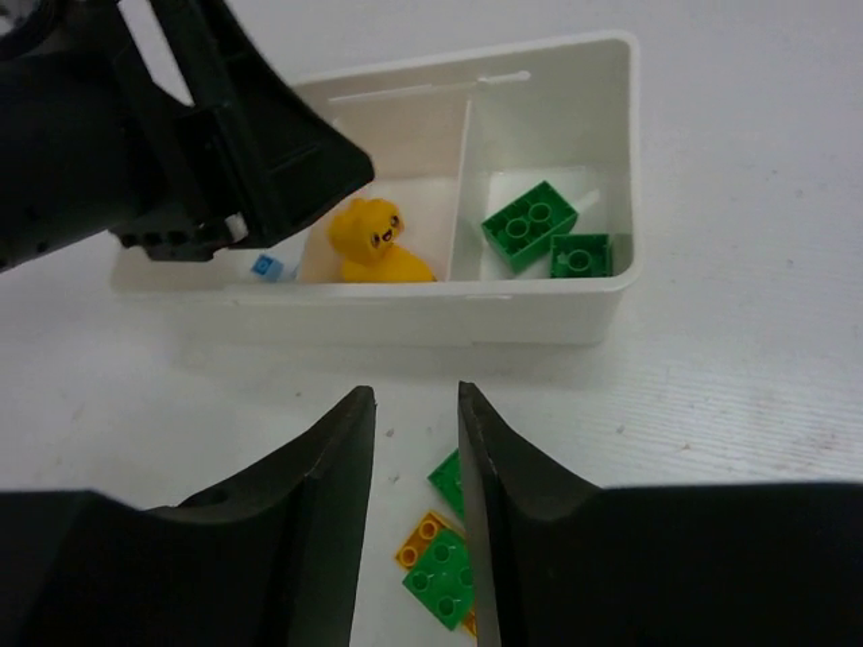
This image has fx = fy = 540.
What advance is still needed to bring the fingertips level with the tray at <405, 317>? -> ~0.101 meters.
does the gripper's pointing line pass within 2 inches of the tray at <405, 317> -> No.
